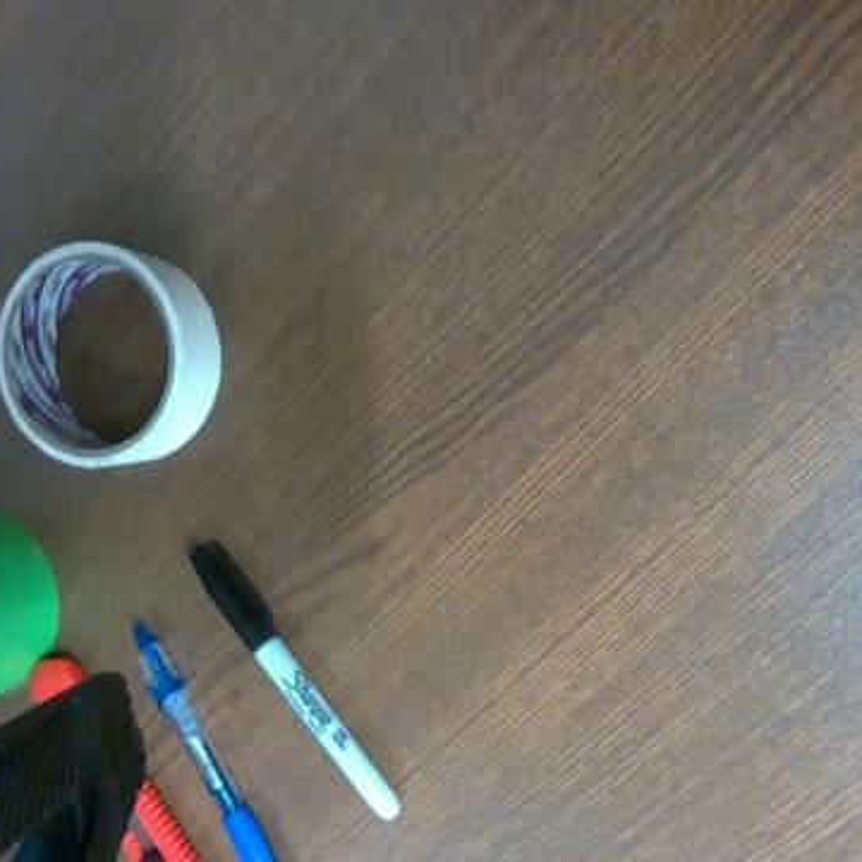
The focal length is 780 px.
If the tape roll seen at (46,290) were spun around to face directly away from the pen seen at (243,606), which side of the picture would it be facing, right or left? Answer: Left.
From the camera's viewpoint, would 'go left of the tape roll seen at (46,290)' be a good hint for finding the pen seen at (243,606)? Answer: No.
